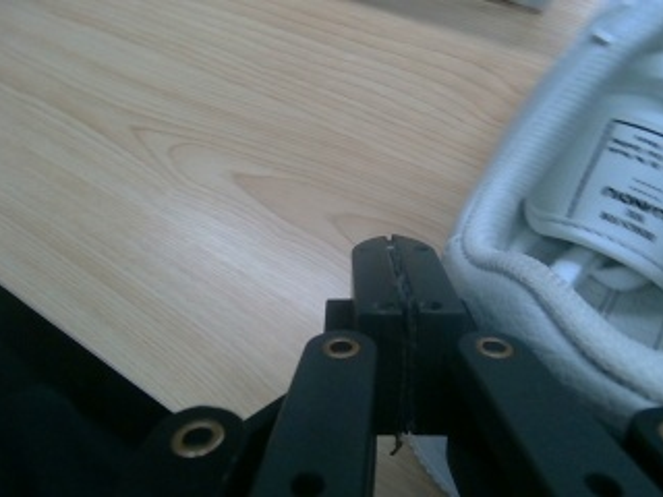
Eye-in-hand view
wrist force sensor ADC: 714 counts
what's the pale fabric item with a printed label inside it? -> It's a sneaker, with the label on its tongue.
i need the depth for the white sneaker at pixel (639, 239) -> ~14.6 cm
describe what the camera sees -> A black gripper with its jaws closed is over a light wood-grain surface. A pale sneaker with a printed tongue label is on the right, partly cut off by the frame. The lower left corner is dark.
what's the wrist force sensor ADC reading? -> 714 counts
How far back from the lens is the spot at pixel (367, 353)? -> ~7.1 cm
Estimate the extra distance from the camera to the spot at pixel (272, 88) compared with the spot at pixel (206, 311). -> ~6.9 cm
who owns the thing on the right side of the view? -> can't tell from the photo
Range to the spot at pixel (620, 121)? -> ~15.1 cm
